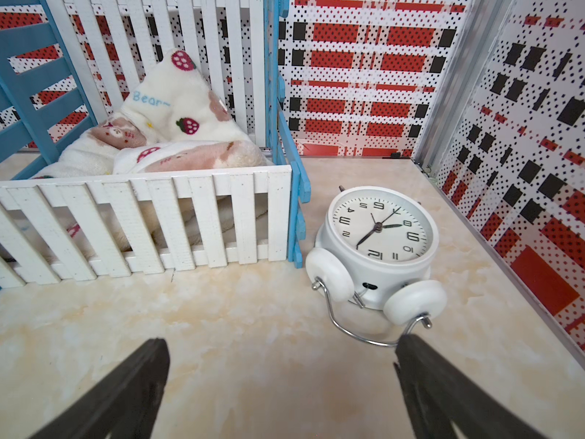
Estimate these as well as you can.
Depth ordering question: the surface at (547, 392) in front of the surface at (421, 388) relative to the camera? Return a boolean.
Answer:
false
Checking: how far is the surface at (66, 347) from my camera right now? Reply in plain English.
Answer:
The depth of the surface at (66, 347) is 18.6cm.
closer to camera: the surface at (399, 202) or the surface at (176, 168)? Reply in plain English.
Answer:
Of the surface at (176, 168) and the surface at (399, 202), the one nearer the lens is the surface at (176, 168).
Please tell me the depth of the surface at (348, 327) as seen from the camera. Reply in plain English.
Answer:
The camera's distance to the surface at (348, 327) comes out to 22.0cm.
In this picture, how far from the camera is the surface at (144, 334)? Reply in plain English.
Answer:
The surface at (144, 334) appears at a camera distance of 19.9cm.
